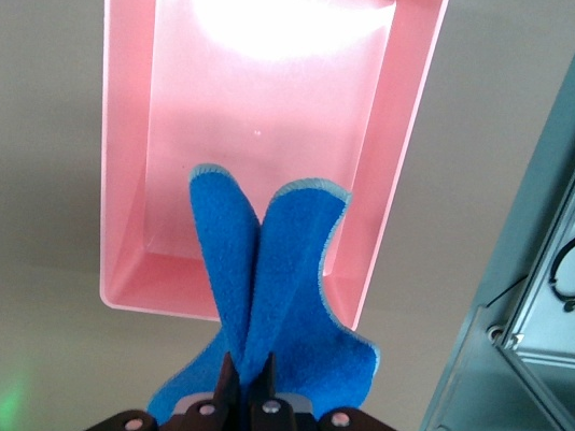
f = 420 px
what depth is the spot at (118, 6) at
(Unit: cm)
30.7 cm
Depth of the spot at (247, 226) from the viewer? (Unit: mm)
179 mm
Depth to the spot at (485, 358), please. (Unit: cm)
145.8 cm
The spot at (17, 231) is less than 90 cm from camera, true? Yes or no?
yes
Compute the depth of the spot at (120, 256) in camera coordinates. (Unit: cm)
39.8 cm
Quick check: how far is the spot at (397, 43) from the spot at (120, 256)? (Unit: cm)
32.6 cm
